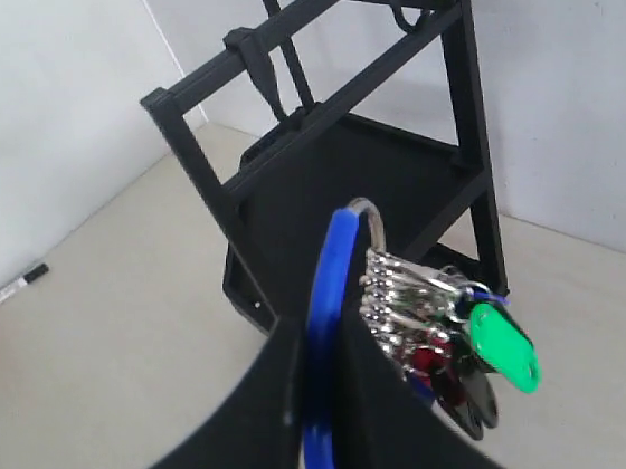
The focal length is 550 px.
(1) Which is more close to camera, the marker pen seen at (9, 287) or the hook seen at (265, 75)?
Solution: the hook
(2) Which is more close to camera, the point at (66, 182) or the point at (183, 306)?
Solution: the point at (183, 306)
(3) Which is more close to camera, the point at (231, 47) or the point at (361, 39)?
Solution: the point at (231, 47)
(4) Please report the distance between the lens and the point at (429, 155). In mm, please.
Solution: ~480 mm
(5) Let me know the depth of the point at (572, 442). In mm, please.
Solution: ~463 mm
